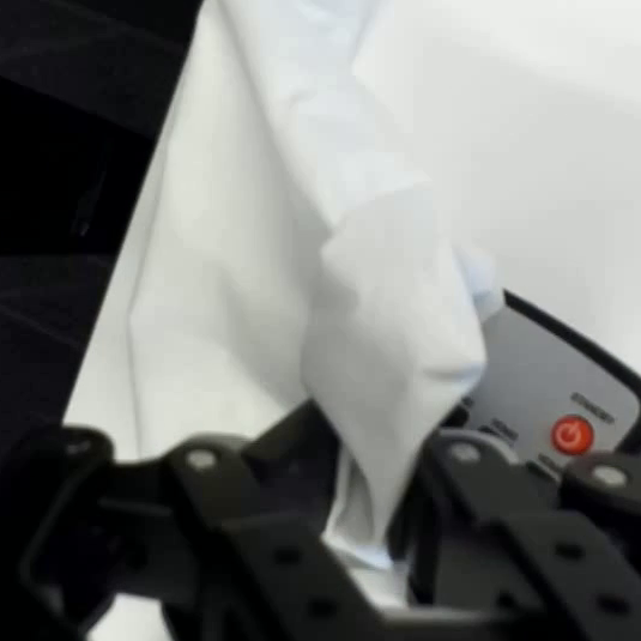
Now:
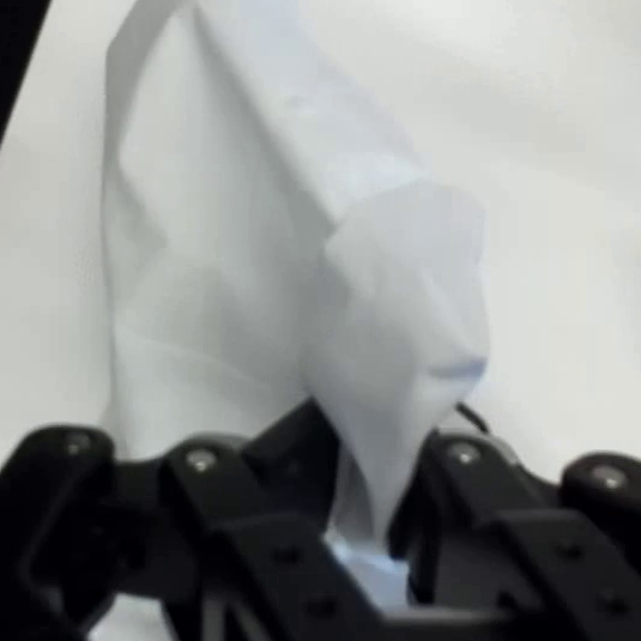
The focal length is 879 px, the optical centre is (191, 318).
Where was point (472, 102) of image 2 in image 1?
out of view
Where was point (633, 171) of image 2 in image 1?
out of view
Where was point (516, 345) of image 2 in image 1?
out of view
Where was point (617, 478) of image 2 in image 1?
on the gripper
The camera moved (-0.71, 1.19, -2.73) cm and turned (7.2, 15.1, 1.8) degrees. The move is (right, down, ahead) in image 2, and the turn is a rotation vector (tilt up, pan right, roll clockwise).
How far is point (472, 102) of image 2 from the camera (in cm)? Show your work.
Match in image 1: out of view, so can't triangulate
Depth by eye ~ 23.6 cm
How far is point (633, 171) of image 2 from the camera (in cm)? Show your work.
Match in image 1: out of view, so can't triangulate
Depth by eye ~ 23.5 cm
